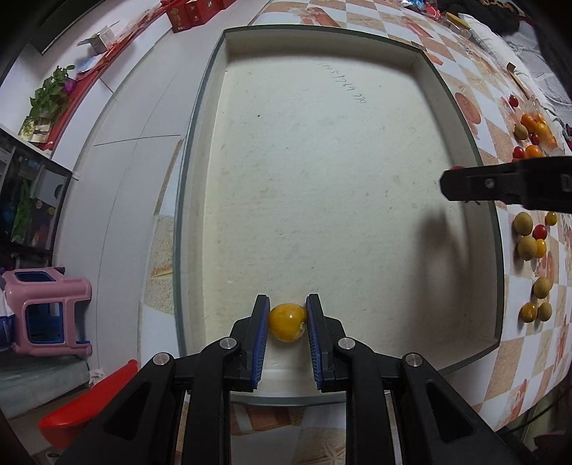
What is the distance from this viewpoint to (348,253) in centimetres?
13.3

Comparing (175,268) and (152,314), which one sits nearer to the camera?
(175,268)

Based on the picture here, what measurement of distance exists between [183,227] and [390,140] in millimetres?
157

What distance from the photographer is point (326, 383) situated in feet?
0.206

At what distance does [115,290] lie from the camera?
27.70 inches

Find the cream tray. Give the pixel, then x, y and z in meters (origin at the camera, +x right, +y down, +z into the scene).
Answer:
(322, 179), at (0.022, -0.042, 0.139)

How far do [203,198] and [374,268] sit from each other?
0.118 metres

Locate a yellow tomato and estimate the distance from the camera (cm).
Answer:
(287, 322), 10.9 cm

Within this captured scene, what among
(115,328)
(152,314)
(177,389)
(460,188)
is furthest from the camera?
(115,328)

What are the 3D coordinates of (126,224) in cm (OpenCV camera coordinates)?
(-67.7, -8.1, 74.0)

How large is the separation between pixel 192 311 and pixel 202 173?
87mm

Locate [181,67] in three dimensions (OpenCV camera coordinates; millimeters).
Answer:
(-632, -1047, 880)

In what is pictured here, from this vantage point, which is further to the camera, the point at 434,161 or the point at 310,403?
the point at 434,161

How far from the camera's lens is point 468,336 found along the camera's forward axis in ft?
0.407

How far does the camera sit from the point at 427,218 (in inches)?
5.38

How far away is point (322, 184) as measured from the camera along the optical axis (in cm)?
13.9

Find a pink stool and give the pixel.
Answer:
(47, 311)

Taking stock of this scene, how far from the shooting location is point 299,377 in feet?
0.396

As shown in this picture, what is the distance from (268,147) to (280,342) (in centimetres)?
12.9

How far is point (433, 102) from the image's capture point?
15.1 cm
